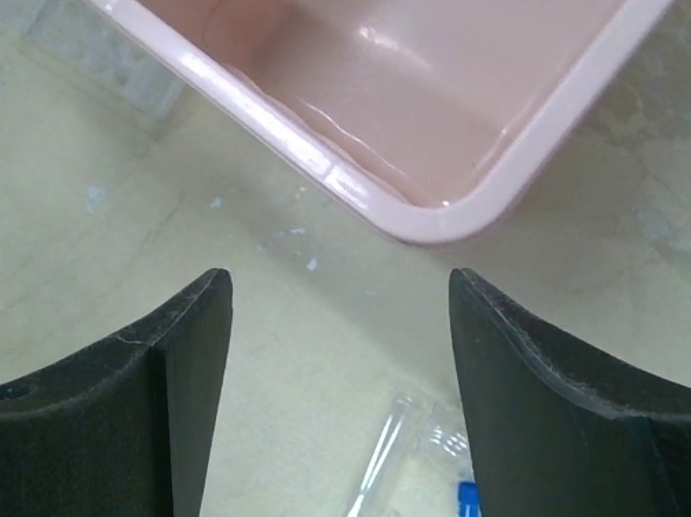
To be horizontally centred in the photo, the blue cap at column 461, row 498 would need to move left.
The gripper is, relative to the pink bin at column 405, row 19 in this image, on the left.
The way the blue cap at column 461, row 498 must go, vertically in the frame, to land at the pink bin at column 405, row 19 is up.
